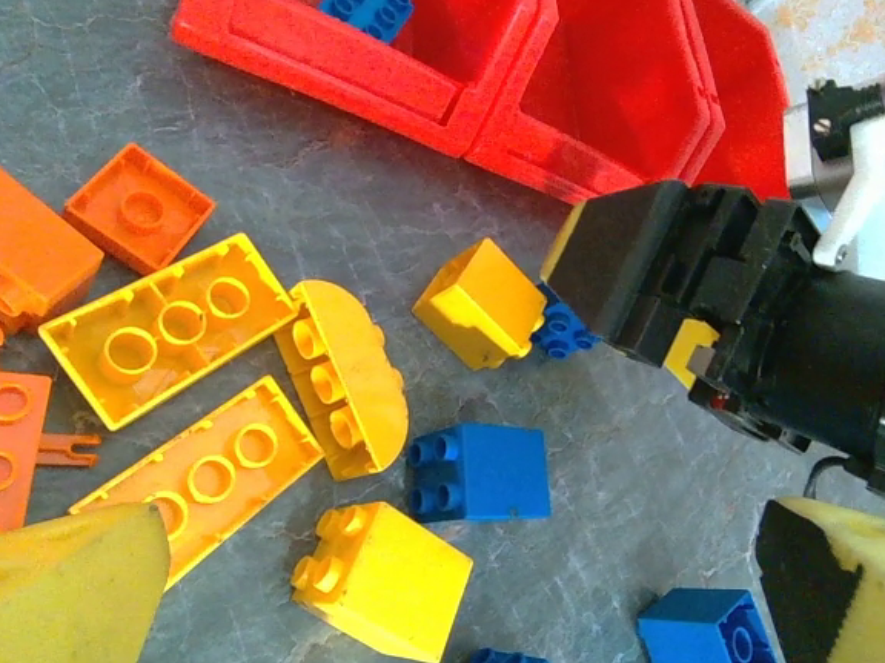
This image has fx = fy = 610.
Question: Plotting raw top-origin pixel (x, y) centers on a standard y-up chart, which point sits nearer the chart's bottom, the blue cube at [363, 0] or the blue lego at [698, 630]? Answer in JSON.
Answer: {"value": "the blue cube"}

Question: Sweeping your eyes left to right across the picture, which one do you see second, the blue lego at [698, 630] or the blue cube at [363, 0]? Answer in JSON.
Answer: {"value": "the blue lego"}

Question: If a spotlight crossed the photo starting at the right edge, would it light the blue lego at [698, 630] before or after lighting the centre? Answer in JSON.
Answer: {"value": "before"}

Question: Would the blue cube at [363, 0] need a longer hook than the yellow cube at [381, 579] to pull it in to the camera? Answer in JSON.
Answer: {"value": "yes"}

Question: Assuming the yellow cube at [381, 579] and the blue cube at [363, 0] were identical in real size, which would cover fewer pixels, the blue cube at [363, 0] or the yellow cube at [381, 579]? Answer in JSON.
Answer: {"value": "the blue cube"}

